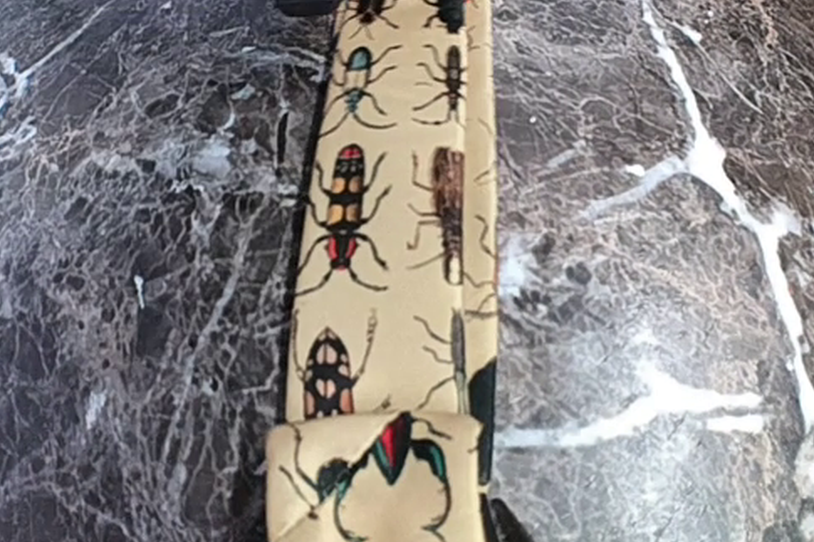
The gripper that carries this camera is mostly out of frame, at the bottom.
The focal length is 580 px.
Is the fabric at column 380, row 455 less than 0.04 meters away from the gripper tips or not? yes
